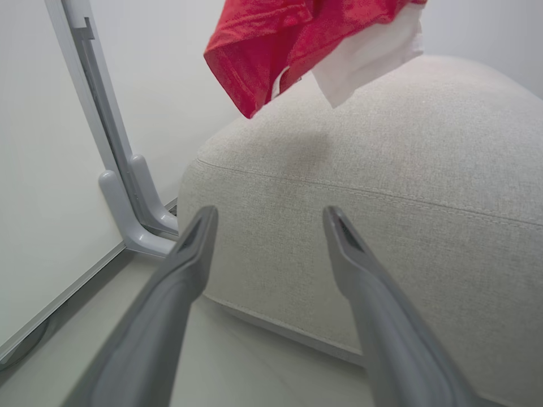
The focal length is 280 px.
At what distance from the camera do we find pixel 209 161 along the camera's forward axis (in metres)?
0.357

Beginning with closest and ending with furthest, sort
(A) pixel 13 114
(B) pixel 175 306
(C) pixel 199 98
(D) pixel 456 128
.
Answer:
(B) pixel 175 306, (D) pixel 456 128, (A) pixel 13 114, (C) pixel 199 98

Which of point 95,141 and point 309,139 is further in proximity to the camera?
point 95,141

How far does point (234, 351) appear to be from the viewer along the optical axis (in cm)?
48.6

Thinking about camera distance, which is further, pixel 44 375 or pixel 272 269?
pixel 44 375

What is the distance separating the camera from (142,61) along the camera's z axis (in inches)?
22.43

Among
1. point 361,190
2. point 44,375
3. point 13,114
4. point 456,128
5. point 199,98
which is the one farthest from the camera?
point 199,98

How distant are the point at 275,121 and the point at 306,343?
13.05 inches

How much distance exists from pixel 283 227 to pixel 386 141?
0.151 metres

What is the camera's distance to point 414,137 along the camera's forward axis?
0.305 metres

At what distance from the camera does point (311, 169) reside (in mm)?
298

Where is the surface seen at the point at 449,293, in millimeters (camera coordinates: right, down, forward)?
(166, 84, 251)

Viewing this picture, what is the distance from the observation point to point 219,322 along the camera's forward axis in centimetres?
53.4

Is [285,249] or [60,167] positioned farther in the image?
[60,167]

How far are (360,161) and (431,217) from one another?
0.288ft

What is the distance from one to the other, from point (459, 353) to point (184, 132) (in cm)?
71.8

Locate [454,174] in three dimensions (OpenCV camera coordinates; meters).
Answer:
(0.175, -0.027, 0.256)

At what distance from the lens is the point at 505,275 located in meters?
0.226

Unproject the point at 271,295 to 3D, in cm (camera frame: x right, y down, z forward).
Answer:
(0.1, 12.1, 36.3)

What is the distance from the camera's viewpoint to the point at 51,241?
47.4 cm

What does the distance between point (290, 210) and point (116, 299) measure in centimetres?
49.7

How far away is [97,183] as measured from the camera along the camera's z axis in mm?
537

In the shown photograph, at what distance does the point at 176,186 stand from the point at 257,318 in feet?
1.533
